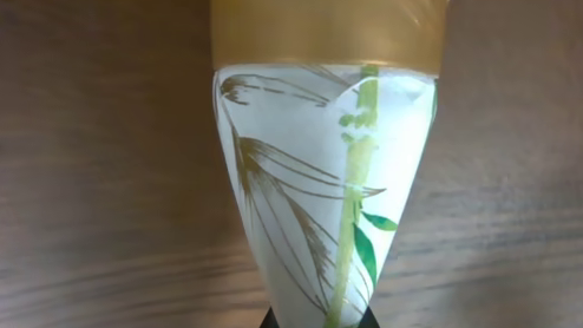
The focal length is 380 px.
**Question:** Could you estimate how far the surface at <89, 254> is from the camera?
**Answer:** 15.1 centimetres

**Question:** Out of the surface at <7, 106> and the surface at <561, 203>, which one is the farther away?
**Answer:** the surface at <561, 203>

**Question:** What distance separates the surface at <165, 236> from the camera?
**Answer:** 15.3 centimetres

**Question:** If I'm looking through this camera, how far away is the surface at <500, 85>?
**Answer:** 15.3 centimetres

**Question:** dist the surface at <7, 106> to the surface at <165, 236>?
**Answer:** 6.7 centimetres

